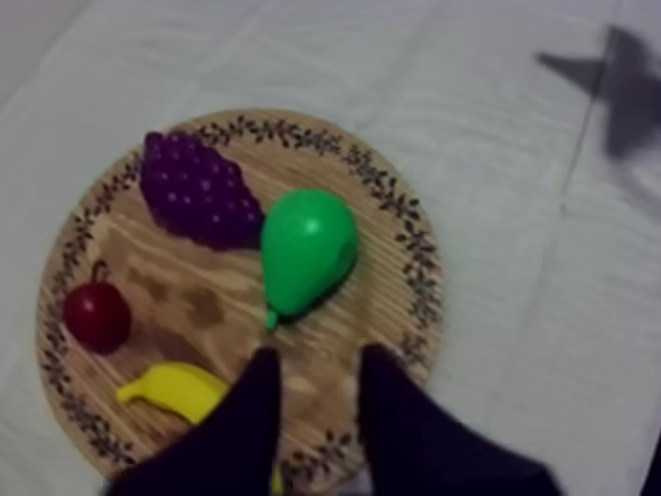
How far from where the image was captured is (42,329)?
0.376 meters

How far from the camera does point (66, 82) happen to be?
20.26 inches

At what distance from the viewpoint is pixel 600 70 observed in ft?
1.412

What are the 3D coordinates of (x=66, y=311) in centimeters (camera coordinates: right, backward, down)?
(-19.7, -34.3, 4.8)

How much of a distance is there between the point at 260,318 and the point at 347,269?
0.074 m

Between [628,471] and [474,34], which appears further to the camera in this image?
[474,34]

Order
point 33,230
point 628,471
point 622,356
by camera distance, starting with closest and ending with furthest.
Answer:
point 628,471 < point 622,356 < point 33,230

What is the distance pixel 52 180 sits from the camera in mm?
457

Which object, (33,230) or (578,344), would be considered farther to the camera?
(33,230)

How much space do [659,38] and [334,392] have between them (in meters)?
0.499

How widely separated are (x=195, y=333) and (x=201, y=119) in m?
0.194

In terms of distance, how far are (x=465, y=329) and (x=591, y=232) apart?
13.2 centimetres

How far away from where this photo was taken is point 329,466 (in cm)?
31.4

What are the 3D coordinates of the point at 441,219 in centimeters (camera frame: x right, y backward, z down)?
(8.5, -38.8, -2.2)

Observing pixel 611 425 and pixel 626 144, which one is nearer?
pixel 611 425

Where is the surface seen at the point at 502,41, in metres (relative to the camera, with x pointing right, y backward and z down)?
(0.172, -0.458, -0.205)

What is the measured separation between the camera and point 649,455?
290 mm

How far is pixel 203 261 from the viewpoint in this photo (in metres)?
0.397

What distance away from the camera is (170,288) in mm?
391

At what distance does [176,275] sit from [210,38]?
0.274 metres

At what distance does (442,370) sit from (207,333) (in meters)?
0.173

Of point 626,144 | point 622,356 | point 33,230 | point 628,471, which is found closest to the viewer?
point 628,471

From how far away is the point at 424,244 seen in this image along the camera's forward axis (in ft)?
1.199
